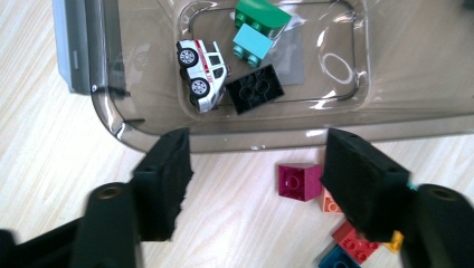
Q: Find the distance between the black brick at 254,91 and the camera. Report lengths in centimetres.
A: 22.7 cm.
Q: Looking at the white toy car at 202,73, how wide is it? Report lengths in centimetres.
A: 3.8 cm.
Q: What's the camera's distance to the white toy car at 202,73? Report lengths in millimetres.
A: 207 mm.
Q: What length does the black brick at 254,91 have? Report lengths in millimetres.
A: 47 mm.
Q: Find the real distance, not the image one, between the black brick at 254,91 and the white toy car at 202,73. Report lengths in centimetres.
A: 5.1 cm.
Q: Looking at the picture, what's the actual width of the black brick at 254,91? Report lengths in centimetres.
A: 3.1 cm.
